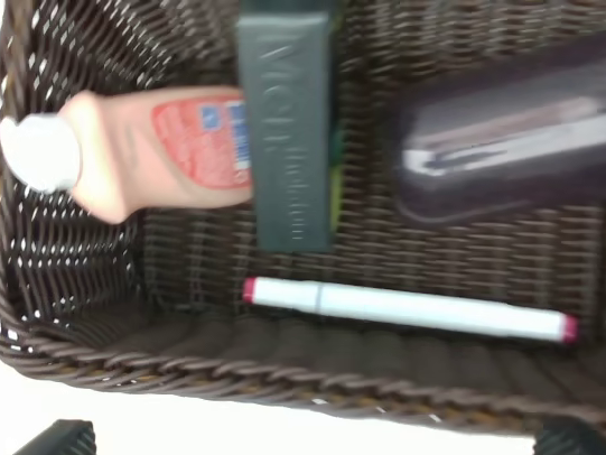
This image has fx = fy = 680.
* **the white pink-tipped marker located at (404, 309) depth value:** 32.2 centimeters
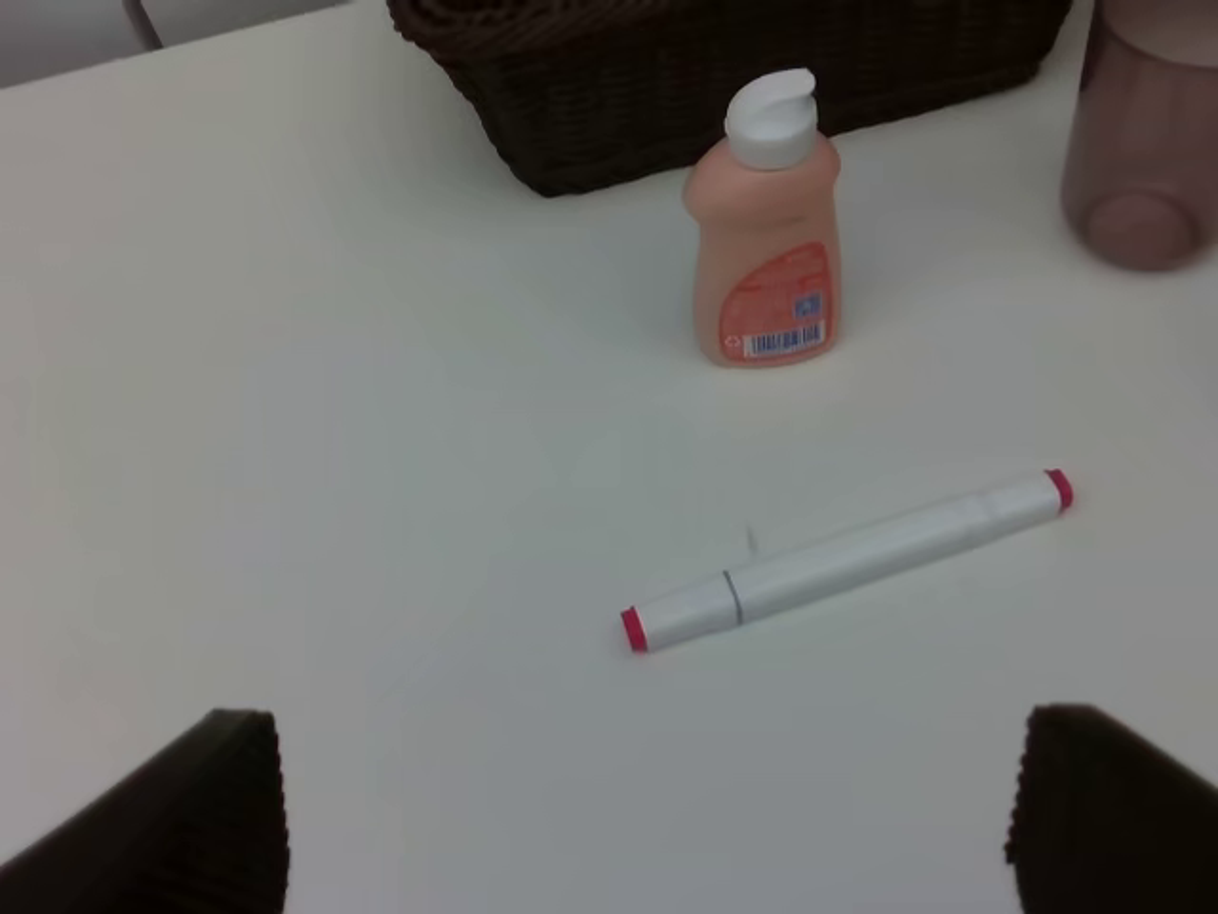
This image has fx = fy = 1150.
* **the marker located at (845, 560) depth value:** 38.3 centimeters
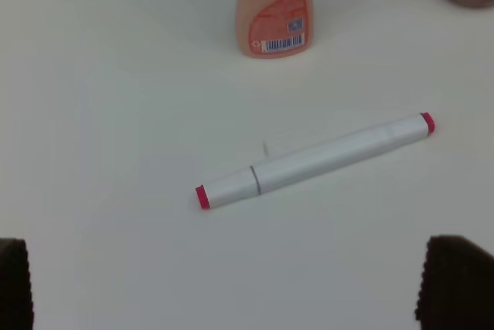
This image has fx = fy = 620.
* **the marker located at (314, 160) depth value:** 38.4 centimeters
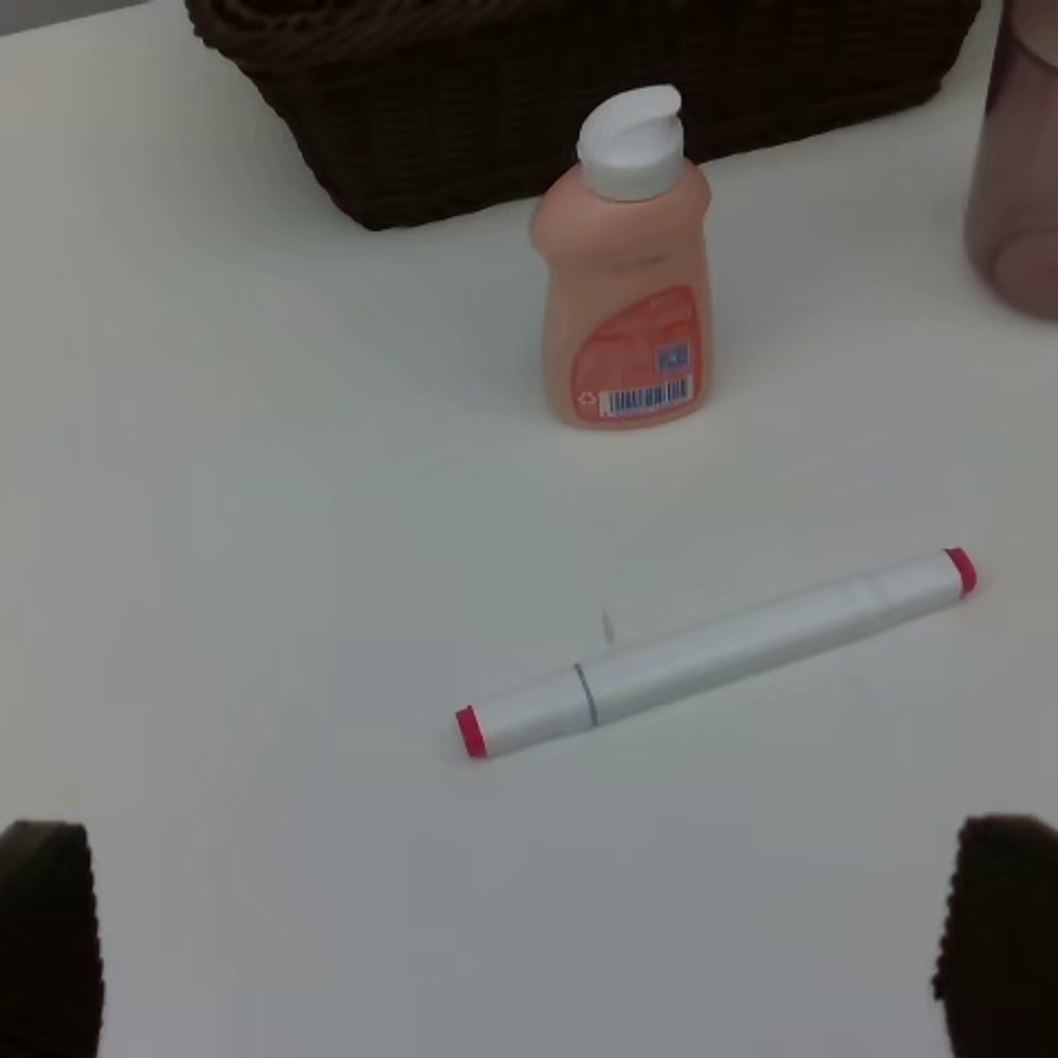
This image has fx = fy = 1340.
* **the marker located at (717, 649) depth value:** 38.4 centimeters
